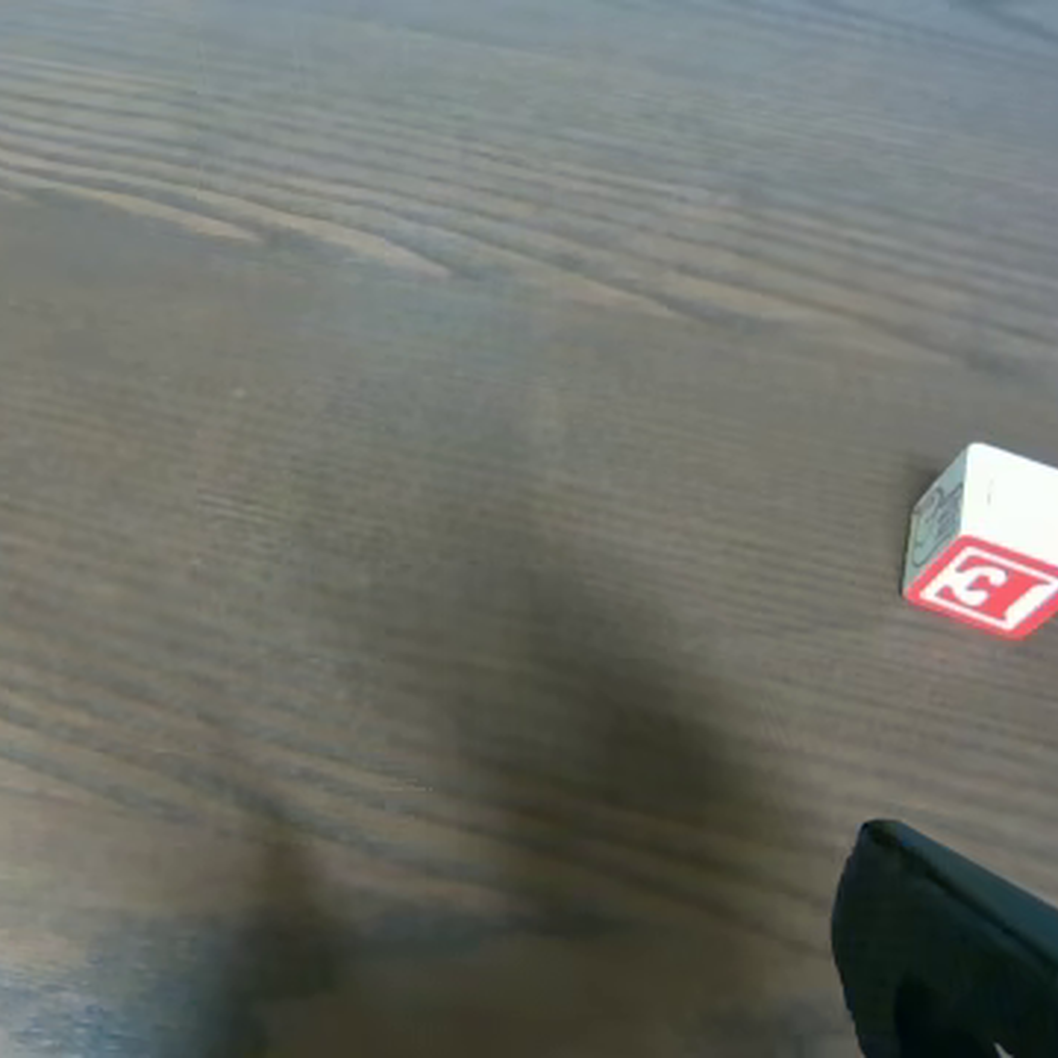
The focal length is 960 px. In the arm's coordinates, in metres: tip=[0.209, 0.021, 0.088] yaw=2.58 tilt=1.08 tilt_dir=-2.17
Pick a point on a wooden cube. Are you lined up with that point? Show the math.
Wooden cube: at (1003, 533)
Spot straight below the gripper: (349, 1025)
Gap right in the picture: about 0.145 m
Gap up in the picture: about 0.098 m
Picture right, in the arm's axes = (cos(yaw), sin(yaw)) = (cos(2.58), sin(2.58)) = (-0.846, 0.533)
Picture up, in the arm's axes = (-sin(yaw), cos(yaw)) = (-0.533, -0.846)
Move = gap right * picture right + gap up * picture up = 0.145 * (-0.846, 0.533) + 0.098 * (-0.533, -0.846) = (-0.175, -0.006) m
Target = tip + move = (0.209, 0.021) + (-0.175, -0.006) = (0.034, 0.015) m
Distance to move = sqrt((-0.175)^2 + (-0.006)^2) = 0.175 m
Lined up (within 0.02 m)? 0.175 >= 0.02, so no
